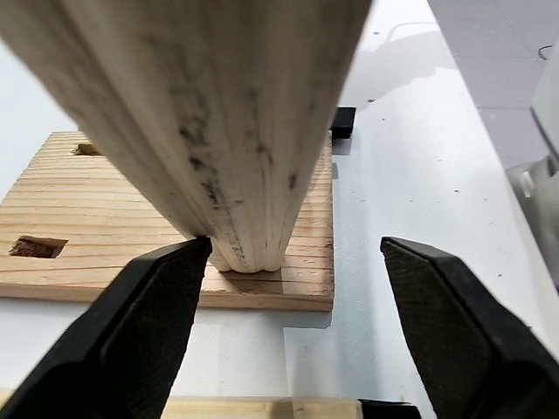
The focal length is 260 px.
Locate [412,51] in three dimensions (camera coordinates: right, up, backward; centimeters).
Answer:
(14.6, 20.6, -31.1)

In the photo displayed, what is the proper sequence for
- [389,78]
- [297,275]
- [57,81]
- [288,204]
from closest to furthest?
1. [57,81]
2. [288,204]
3. [297,275]
4. [389,78]

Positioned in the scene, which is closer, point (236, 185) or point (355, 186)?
point (236, 185)

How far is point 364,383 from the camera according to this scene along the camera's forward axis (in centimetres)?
14.1

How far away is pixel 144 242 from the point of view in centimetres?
15.0

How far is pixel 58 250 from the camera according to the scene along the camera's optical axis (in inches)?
6.68

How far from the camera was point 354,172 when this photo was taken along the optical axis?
221 mm

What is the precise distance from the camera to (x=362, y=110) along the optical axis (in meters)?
0.26

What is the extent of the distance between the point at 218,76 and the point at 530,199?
9.66 inches

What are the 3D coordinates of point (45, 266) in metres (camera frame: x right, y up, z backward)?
(-0.144, -0.024, -0.156)

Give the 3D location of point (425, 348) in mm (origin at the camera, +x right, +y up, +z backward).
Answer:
(36, -32, -69)

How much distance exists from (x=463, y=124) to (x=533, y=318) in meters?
0.17

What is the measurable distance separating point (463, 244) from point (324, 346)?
4.64 inches

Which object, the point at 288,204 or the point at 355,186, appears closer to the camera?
the point at 288,204

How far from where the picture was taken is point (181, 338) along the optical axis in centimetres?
7.6

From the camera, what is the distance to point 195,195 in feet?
0.23

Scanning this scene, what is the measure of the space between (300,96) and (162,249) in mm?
60

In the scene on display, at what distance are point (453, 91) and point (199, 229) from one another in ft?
0.99

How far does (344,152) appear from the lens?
0.23 meters

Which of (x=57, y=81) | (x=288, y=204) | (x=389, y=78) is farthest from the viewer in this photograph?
(x=389, y=78)

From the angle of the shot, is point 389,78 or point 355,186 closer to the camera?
point 355,186

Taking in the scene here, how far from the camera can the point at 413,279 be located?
0.249ft

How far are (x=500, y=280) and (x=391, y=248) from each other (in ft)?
0.41
